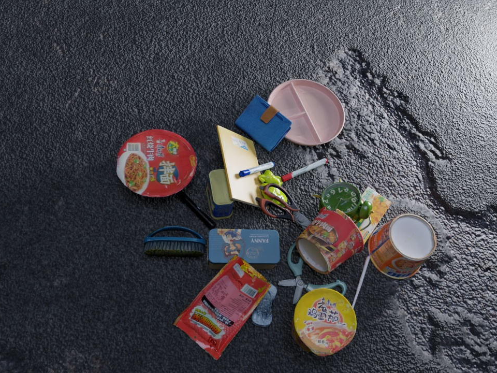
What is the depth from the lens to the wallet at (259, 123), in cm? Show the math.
Opposite edges: (244, 108), (282, 139)
Real size parallel to the image plane ~ 13.3 cm
Size in the image = sqrt((282 - 244)**2 + (139 - 108)**2) = 49 px
Focal length ~ 480 px
Depth = focal length * real size / size in the image = 480 * 13.3 / 49 = 130.3 cm
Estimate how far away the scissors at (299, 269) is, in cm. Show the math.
Opposite edges: (289, 248), (345, 294)
Real size parallel to the image plane ~ 17.7 cm
Size in the image = sqrt((345 - 289)**2 + (294 - 248)**2) = 72 px
Depth = focal length * real size / size in the image = 480 * 17.7 / 72 = 118.0 cm
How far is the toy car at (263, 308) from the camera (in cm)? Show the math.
Opposite edges: (276, 287), (253, 323)
Real size parallel to the image plane ~ 9.9 cm
Size in the image = sqrt((276 - 253)**2 + (323 - 287)**2) = 43 px
Depth = focal length * real size / size in the image = 480 * 9.9 / 43 = 110.5 cm
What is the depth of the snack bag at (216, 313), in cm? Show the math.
Opposite edges: (257, 270), (196, 342)
Real size parallel to the image plane ~ 20.8 cm
Size in the image = sqrt((257 - 196)**2 + (342 - 270)**2) = 94 px
Depth = focal length * real size / size in the image = 480 * 20.8 / 94 = 106.2 cm
